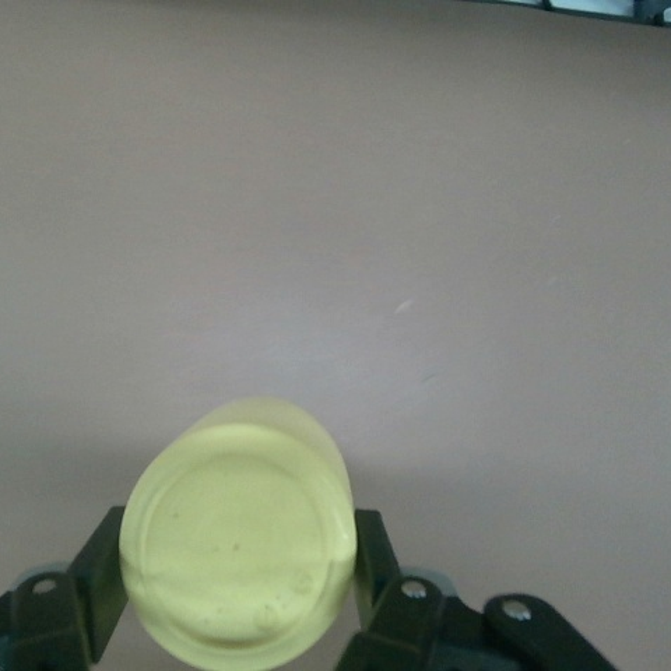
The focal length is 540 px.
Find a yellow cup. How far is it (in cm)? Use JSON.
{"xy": [239, 531], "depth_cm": 12.1}
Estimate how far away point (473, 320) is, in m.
0.323
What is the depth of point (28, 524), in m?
0.309
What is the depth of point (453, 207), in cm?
33.4
